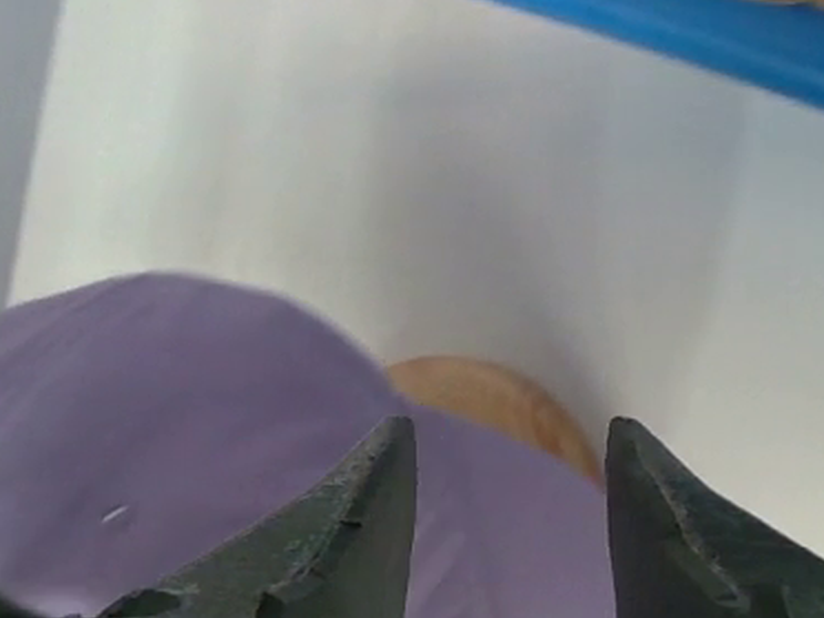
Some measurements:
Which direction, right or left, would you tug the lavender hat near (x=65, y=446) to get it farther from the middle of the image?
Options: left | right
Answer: left
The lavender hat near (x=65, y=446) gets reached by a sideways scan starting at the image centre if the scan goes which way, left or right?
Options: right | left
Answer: left
